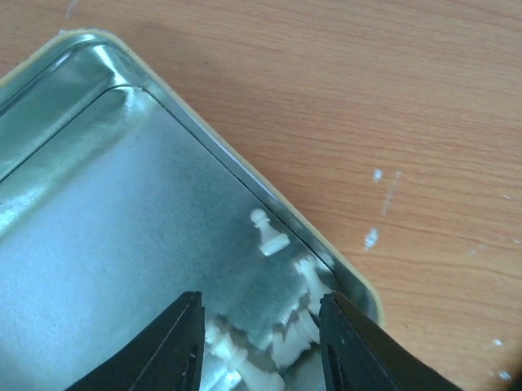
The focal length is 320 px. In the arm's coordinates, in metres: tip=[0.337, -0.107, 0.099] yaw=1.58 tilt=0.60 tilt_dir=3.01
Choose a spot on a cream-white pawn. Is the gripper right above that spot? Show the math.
Cream-white pawn: pixel (274, 240)
Going straight down, the gripper lands at: (248, 283)
Offset right in the image ≈ 0.014 m
Offset up in the image ≈ 0.024 m
Image right, in the arm's axes = (cos(yaw), sin(yaw)) = (cos(1.58), sin(1.58)) = (-0.009, 1.000)
Image up, in the arm's axes = (-sin(yaw), cos(yaw)) = (-1.000, -0.009)
Move = offset right · image right + offset up · image up = 0.014 · (-0.009, 1.000) + 0.024 · (-1.000, -0.009) = (-0.024, 0.014) m
New position = tip + move = (0.337, -0.107) + (-0.024, 0.014) = (0.313, -0.093) m
Distance to move = √((-0.024)² + 0.014²) = 0.028 m
Lined up (within 0.02 m)? 0.028 ≥ 0.02, so no
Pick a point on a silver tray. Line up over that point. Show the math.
Silver tray: pixel (127, 201)
Going straight down, the gripper lands at: (248, 283)
Offset right in the image ≈ -0.068 m
Offset up in the image ≈ 0.046 m
Image right, in the arm's axes = (cos(yaw), sin(yaw)) = (cos(1.58), sin(1.58)) = (-0.009, 1.000)
Image up, in the arm's axes = (-sin(yaw), cos(yaw)) = (-1.000, -0.009)
Move = offset right · image right + offset up · image up = -0.068 · (-0.009, 1.000) + 0.046 · (-1.000, -0.009) = (-0.045, -0.068) m
New position = tip + move = (0.337, -0.107) + (-0.045, -0.068) = (0.292, -0.175) m
Distance to move = √((-0.045)² + (-0.068)²) = 0.082 m
Lined up before moving (within 0.02 m)? 0.082 ≥ 0.02, so no
